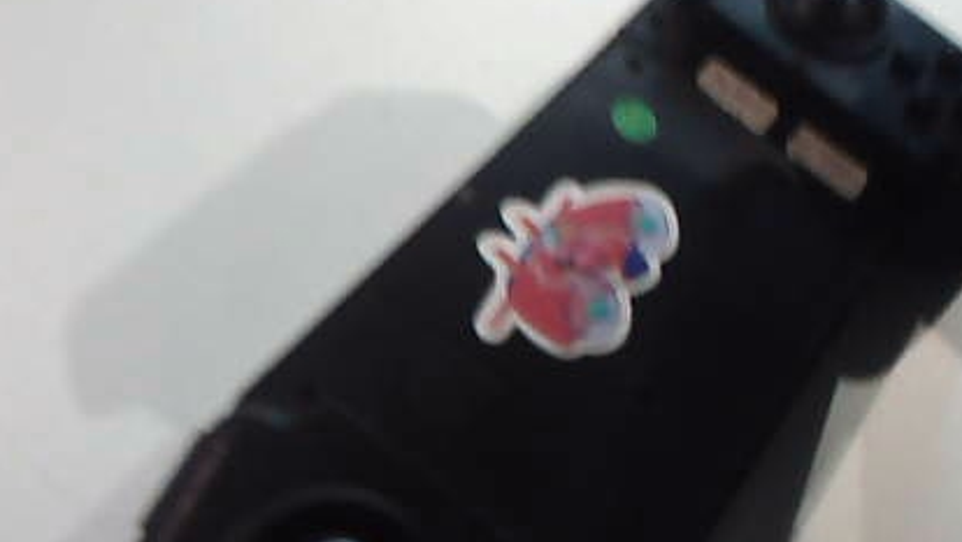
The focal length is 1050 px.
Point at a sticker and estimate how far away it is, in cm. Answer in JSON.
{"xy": [572, 257], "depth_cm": 20.0}
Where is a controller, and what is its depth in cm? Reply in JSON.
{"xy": [500, 459], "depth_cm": 17.5}
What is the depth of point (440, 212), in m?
0.20
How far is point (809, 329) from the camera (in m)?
0.21
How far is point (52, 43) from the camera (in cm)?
21.3
